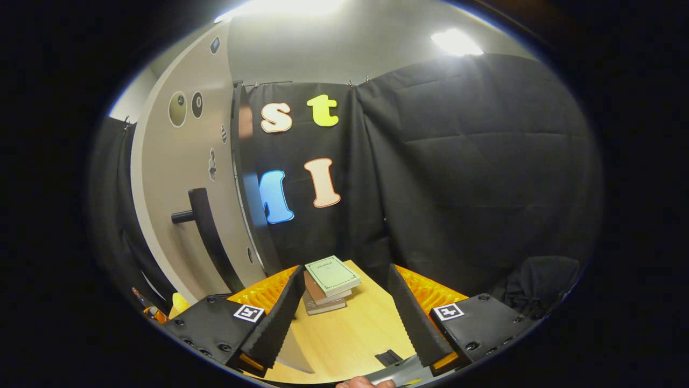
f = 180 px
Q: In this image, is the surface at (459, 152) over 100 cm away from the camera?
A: No
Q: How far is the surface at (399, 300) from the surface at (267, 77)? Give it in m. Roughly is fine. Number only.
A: 1.38
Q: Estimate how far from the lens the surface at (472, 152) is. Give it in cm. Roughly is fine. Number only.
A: 60
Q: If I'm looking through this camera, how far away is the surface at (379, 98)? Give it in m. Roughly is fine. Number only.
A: 0.90
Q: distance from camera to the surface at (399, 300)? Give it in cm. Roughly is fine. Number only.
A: 10
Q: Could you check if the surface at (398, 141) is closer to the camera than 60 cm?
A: No
